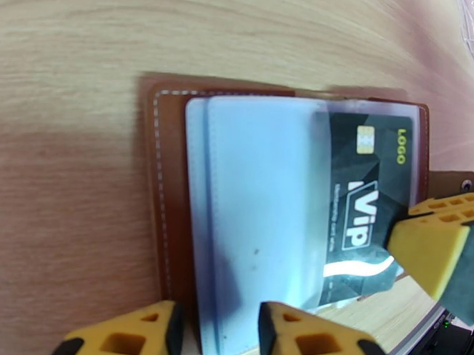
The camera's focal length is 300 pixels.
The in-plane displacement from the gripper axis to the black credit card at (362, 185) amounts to 60 mm right and 25 mm up.
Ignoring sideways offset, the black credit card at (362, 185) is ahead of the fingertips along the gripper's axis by 39 mm.
